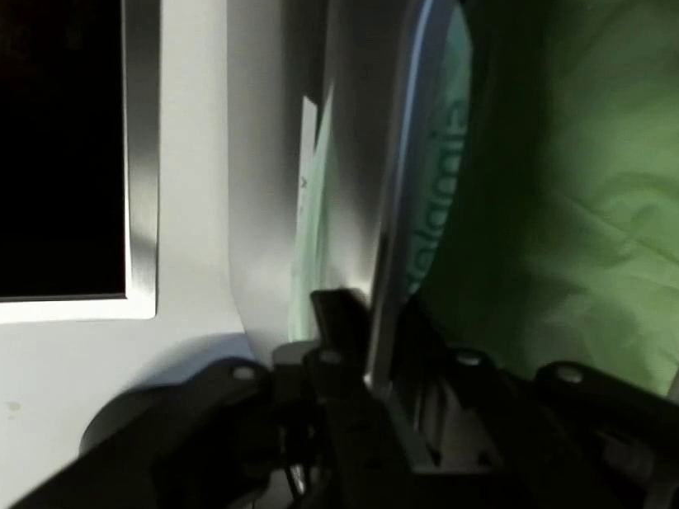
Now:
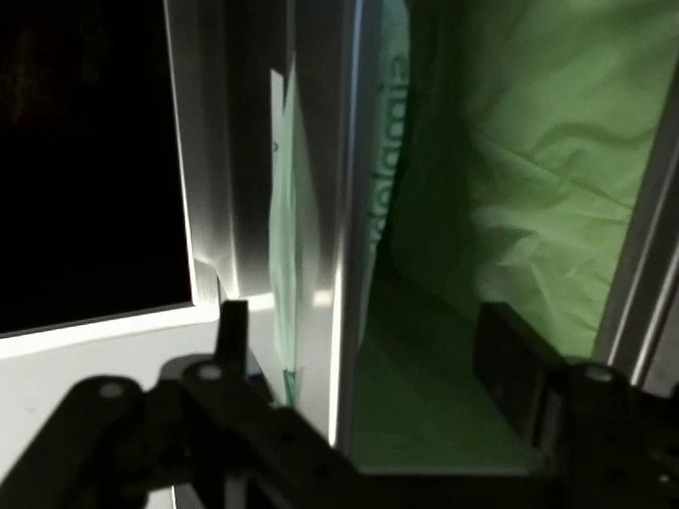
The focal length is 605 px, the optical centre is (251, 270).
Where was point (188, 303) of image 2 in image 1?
[120, 294]
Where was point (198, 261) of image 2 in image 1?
[136, 250]
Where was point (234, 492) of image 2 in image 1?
on the gripper
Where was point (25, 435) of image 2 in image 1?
out of view
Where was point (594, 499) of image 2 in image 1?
on the gripper
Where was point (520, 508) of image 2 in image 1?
on the gripper
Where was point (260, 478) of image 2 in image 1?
on the gripper
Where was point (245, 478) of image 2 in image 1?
on the gripper
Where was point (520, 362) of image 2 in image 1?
on the gripper
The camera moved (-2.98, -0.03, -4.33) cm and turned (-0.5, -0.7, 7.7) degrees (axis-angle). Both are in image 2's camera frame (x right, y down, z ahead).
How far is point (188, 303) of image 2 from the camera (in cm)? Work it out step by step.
Same point in image 1: (120, 294)
Lens distortion: small
Without the rotation = (120, 294) rotated by (0.5, 0.7, -7.7) degrees = (132, 305)
Shift in x = 132 − 188 = -56 px
Pixels from centre = 132 − 251 = -119 px
Depth = (focal length × move right − pixels from centre × move ahead) ÷ shift = (605 × (-2.98) − (-119) × (-4.33)) ÷ (-56) = (-1802.9 − 515.27) ÷ (-56) = -2318.17 ÷ (-56) = 41.4 cm
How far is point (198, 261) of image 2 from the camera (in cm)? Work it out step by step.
Same point in image 1: (136, 250)
Lens distortion: small
Without the rotation = (136, 250) rotated by (0.5, 0.7, -7.7) degrees = (142, 260)
Shift in x = 142 − 198 = -56 px
Pixels from centre = 142 − 251 = -109 px
Depth = (focal length × move right − pixels from centre × move ahead) ÷ shift = (605 × (-2.98) − (-109) × (-4.33)) ÷ (-56) = (-1802.9 − 471.97) ÷ (-56) = -2274.87 ÷ (-56) = 40.6 cm
